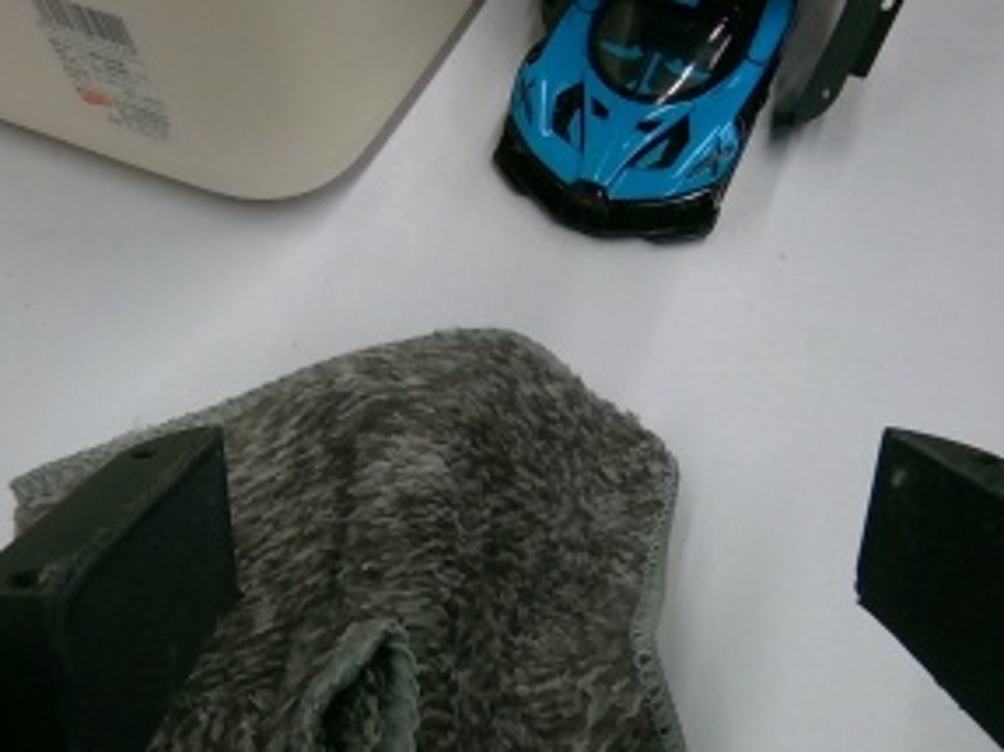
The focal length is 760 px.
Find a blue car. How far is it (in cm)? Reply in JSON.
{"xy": [645, 71], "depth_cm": 21.5}
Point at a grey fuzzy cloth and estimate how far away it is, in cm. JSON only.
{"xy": [425, 690], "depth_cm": 9.9}
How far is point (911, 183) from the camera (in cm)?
22.8
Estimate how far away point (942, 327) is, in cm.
20.4
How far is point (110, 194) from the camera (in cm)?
22.2
